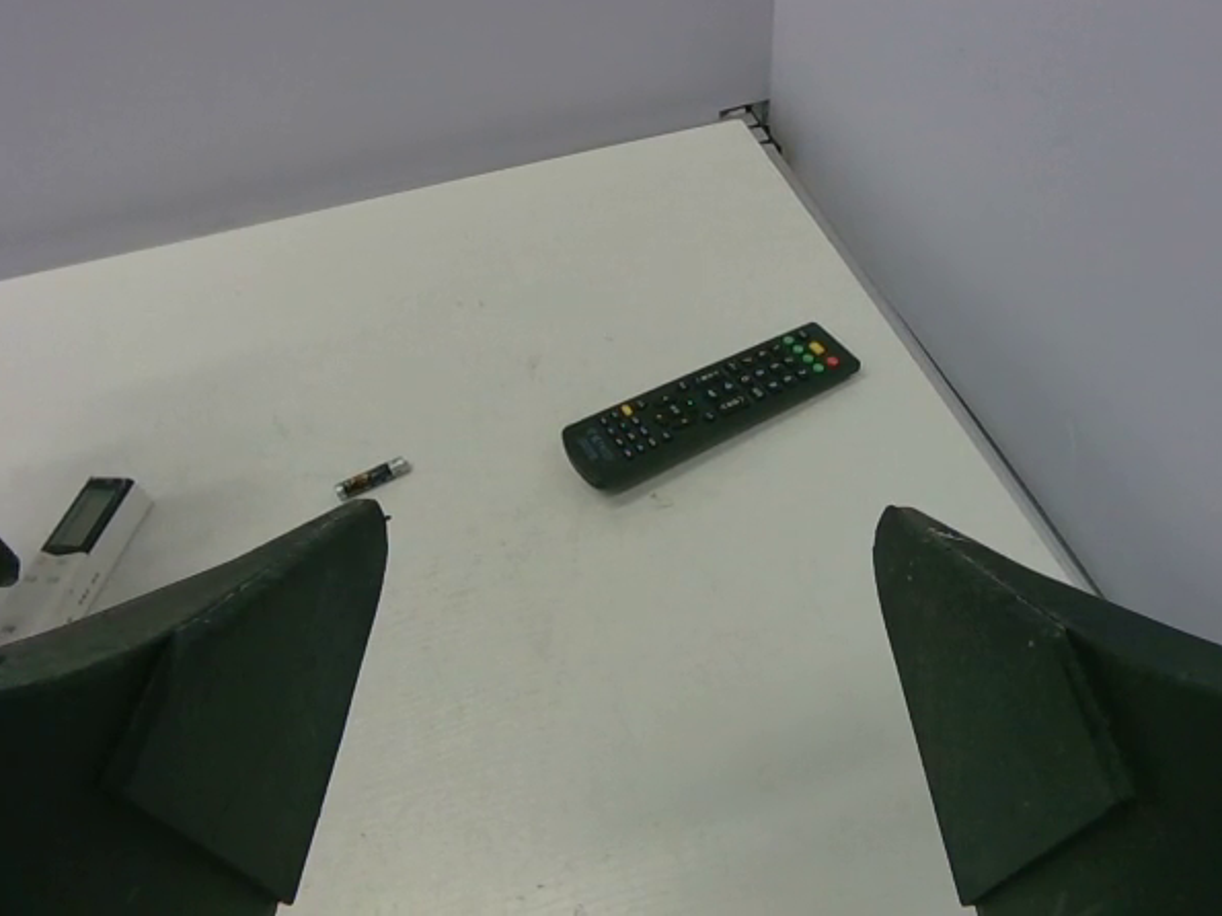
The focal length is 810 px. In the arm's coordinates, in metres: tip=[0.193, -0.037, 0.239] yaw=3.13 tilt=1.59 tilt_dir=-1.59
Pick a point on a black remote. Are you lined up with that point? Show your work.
Black remote: at (707, 407)
Where the gripper would land, going straight down: (692, 853)
Error right in the picture ≈ 0.019 m
Error up in the picture ≈ 0.229 m
Picture right, in the arm's axes = (cos(yaw), sin(yaw)) = (cos(3.13), sin(3.13)) = (-1.000, 0.012)
Picture up, in the arm's axes = (-sin(yaw), cos(yaw)) = (-0.012, -1.000)
Move = error right × picture right + error up × picture up = 0.019 × (-1.000, 0.012) + 0.229 × (-0.012, -1.000) = (-0.022, -0.229) m
Goal = tip + move = (0.193, -0.037) + (-0.022, -0.229) = (0.171, -0.266) m
Length of the move = √((-0.022)² + (-0.229)²) = 0.230 m
Lined up (within 0.02 m)? 0.230 ≥ 0.02, so no
